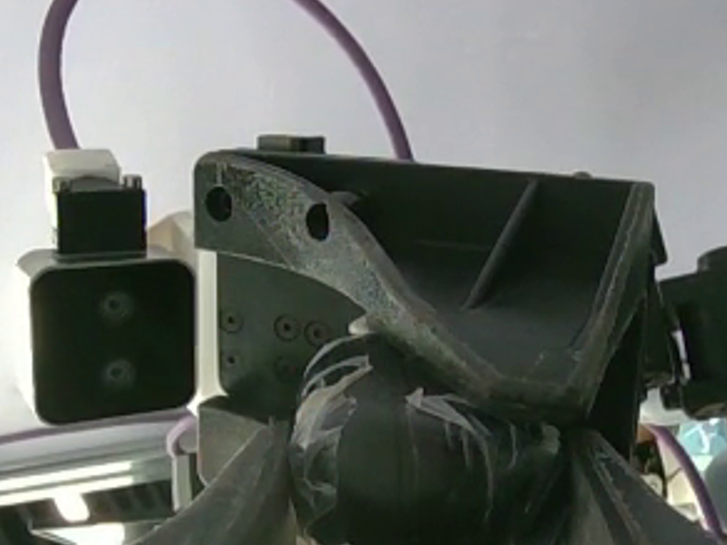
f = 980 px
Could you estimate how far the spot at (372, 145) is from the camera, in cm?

about 78.6 cm

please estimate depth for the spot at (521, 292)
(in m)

about 0.170 m

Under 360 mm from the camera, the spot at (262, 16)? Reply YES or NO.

NO

